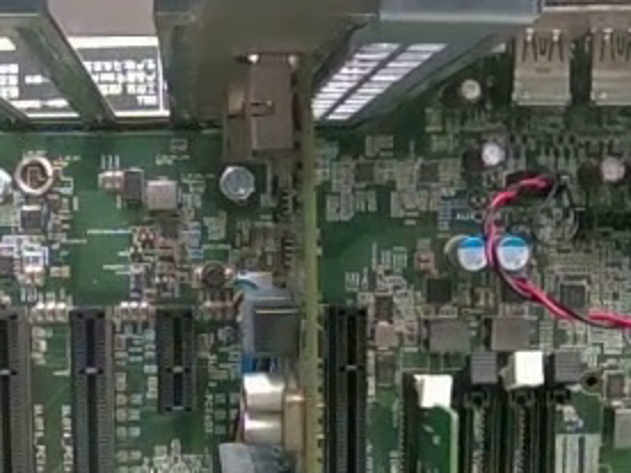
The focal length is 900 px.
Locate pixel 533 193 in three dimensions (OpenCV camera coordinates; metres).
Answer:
(0.052, -0.010, 0.226)

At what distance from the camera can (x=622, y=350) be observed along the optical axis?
0.23 m

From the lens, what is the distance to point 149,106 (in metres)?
0.20

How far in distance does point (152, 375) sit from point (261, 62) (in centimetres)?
10.2

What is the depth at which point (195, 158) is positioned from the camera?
21.8 cm

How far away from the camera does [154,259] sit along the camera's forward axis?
0.22m

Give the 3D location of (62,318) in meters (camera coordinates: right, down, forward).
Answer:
(-0.061, 0.020, 0.213)

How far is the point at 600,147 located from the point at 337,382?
0.09 metres

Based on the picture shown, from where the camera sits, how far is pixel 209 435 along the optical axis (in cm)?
21.8

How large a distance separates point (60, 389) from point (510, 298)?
113 millimetres

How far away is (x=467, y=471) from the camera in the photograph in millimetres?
223

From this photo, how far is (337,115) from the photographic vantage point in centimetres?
20.3

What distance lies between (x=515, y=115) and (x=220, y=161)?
0.236ft

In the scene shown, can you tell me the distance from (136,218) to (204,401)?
48mm

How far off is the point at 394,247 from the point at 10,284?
9.4 centimetres

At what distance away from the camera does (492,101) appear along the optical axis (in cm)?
22.3

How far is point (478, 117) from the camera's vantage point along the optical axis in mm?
226

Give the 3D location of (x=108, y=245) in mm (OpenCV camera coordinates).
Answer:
(-50, 2, 215)
